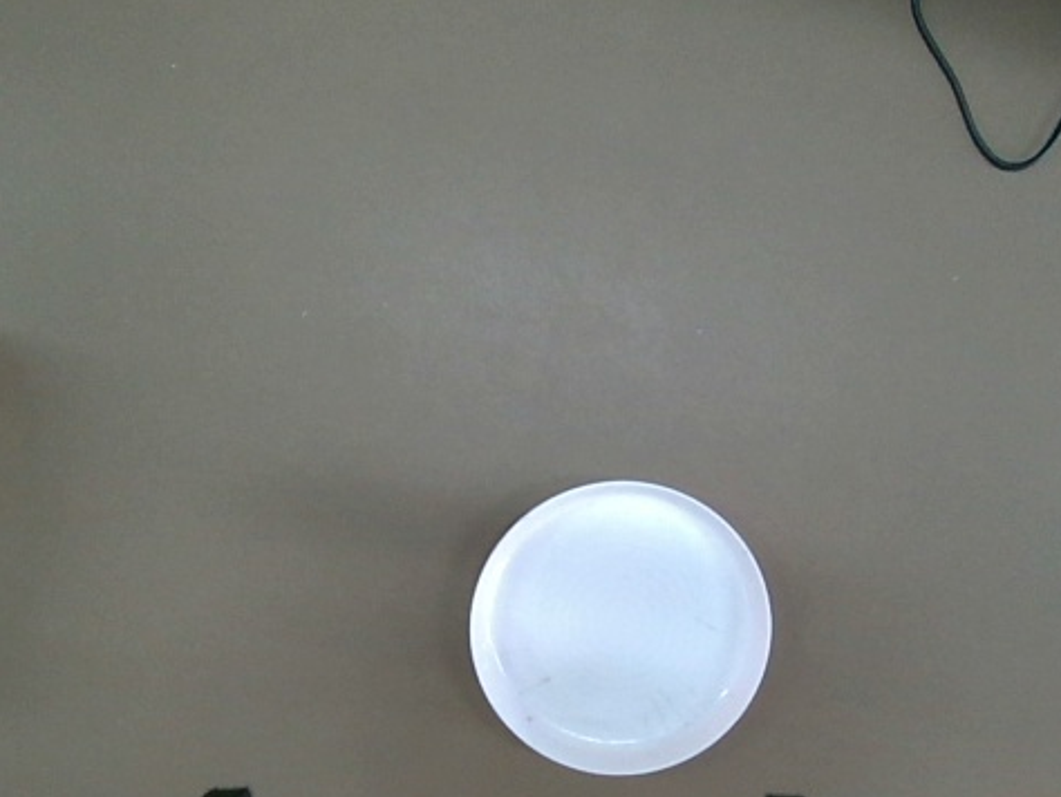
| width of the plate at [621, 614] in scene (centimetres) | 18.5 |
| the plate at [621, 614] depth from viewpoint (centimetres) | 54.2 |
